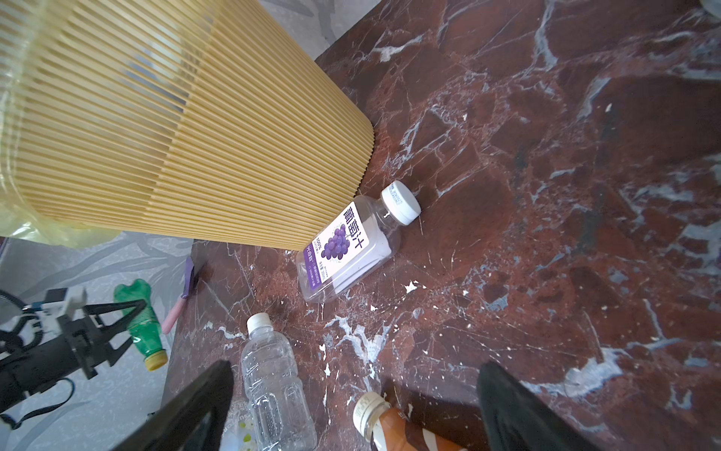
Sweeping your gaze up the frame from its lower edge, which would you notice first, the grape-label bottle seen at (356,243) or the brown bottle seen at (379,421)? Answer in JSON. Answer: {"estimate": "the brown bottle"}
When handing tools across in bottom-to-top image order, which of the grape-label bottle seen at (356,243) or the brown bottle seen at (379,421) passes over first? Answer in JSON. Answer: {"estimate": "the brown bottle"}
